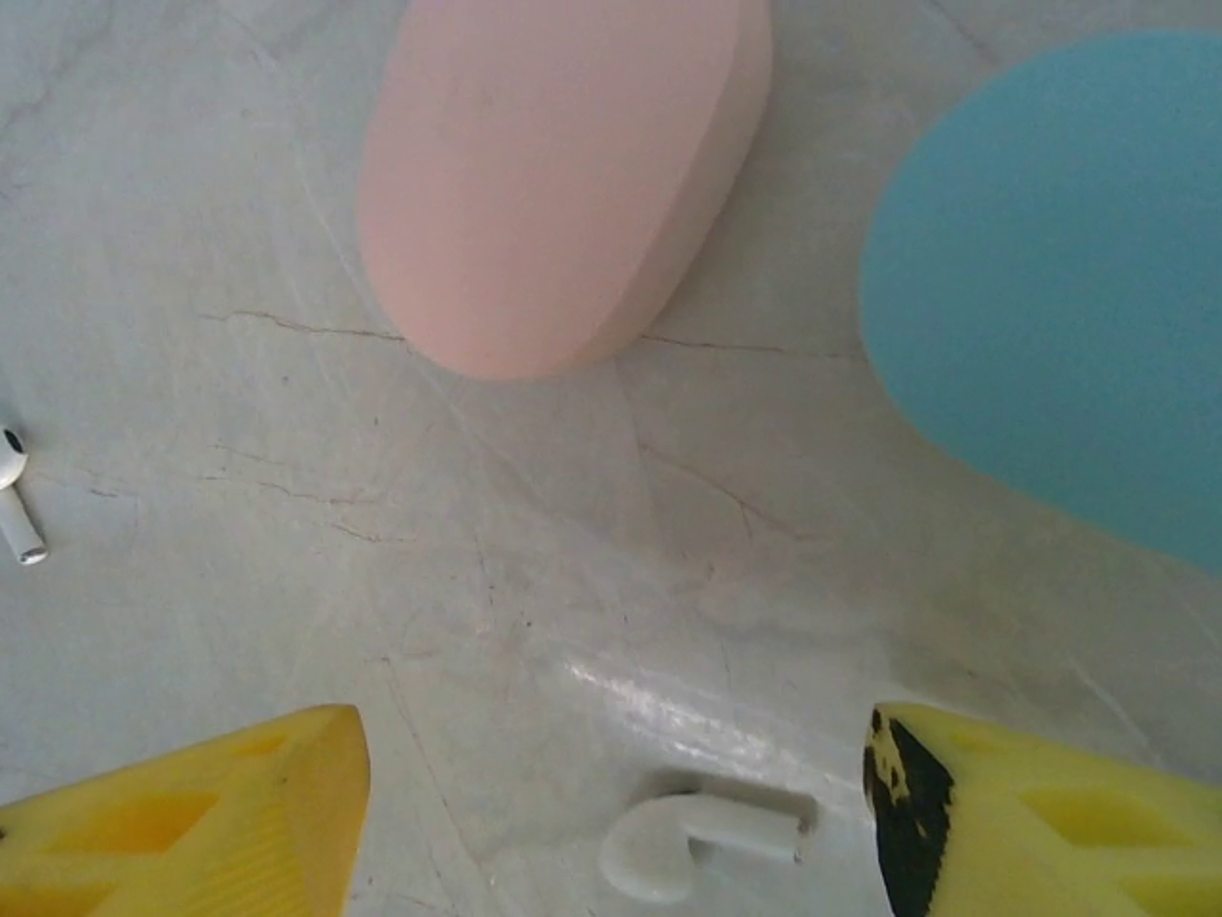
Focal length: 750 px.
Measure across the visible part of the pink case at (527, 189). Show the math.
Real span: about 4.5 cm
Opposite edges: (361, 189), (730, 189)
Apparent span = 730 - 361 = 369 px
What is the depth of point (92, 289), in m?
0.154
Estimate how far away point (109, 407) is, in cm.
15.9
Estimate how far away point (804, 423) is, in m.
0.101
